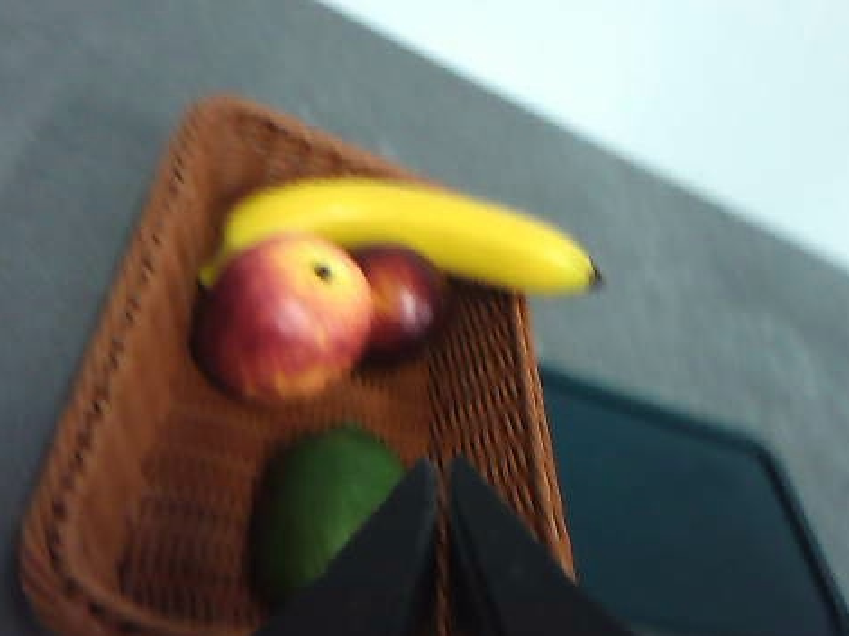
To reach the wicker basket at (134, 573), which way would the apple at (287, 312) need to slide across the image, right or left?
left
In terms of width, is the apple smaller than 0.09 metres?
Yes.
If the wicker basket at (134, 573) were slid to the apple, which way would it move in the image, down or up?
up
